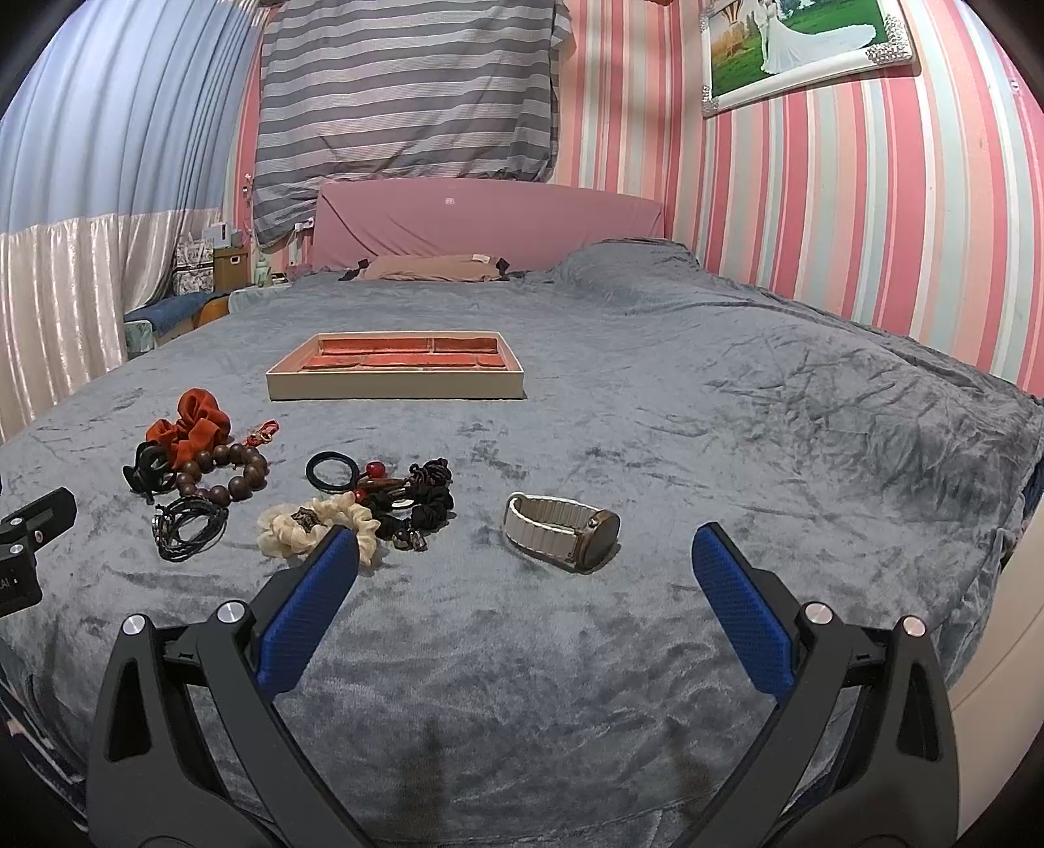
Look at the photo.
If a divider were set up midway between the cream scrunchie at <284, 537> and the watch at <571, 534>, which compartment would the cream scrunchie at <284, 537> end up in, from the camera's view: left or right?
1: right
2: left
2
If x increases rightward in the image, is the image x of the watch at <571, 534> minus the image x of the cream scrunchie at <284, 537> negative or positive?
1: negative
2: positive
2
